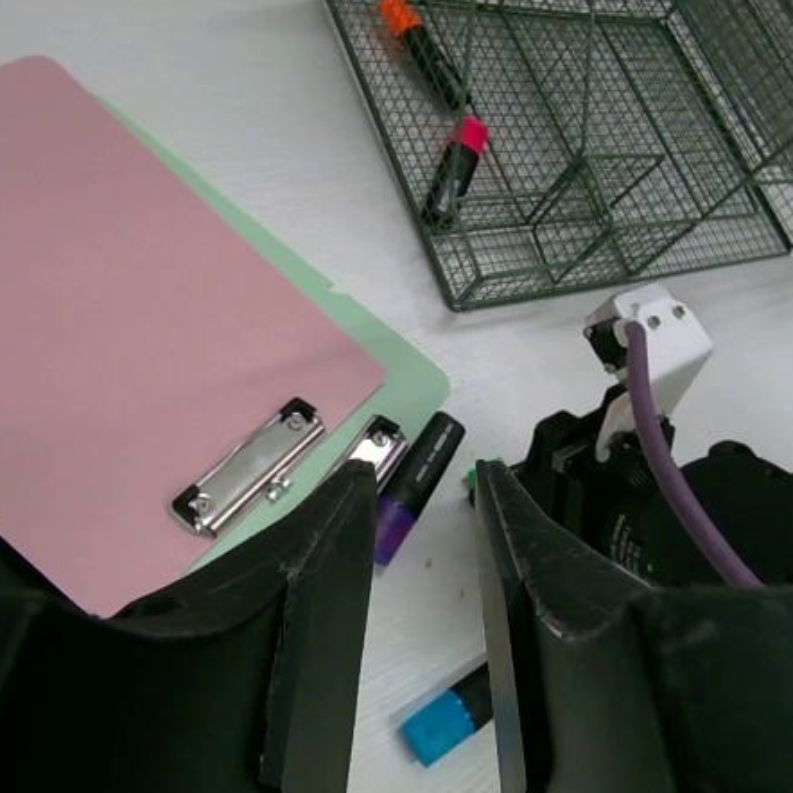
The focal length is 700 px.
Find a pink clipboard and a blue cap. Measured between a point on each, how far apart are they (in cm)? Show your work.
Pink clipboard: at (81, 336), depth ≈ 38.4 cm
Blue cap: at (440, 725), depth ≈ 37.1 cm
Gap in the image plane ≈ 28.7 cm
Depth gap = 38.4 − 37.1 = 1.3 cm
Distance = √(gap in the image plane² + depth gap²) = √(28.7² + 1.3²) = 28.7 cm
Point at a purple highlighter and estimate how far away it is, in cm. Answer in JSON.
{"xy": [404, 497], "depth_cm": 41.1}
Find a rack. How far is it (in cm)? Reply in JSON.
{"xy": [691, 112], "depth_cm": 71.7}
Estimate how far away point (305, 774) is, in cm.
7.9
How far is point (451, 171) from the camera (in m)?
0.514
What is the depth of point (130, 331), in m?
0.396
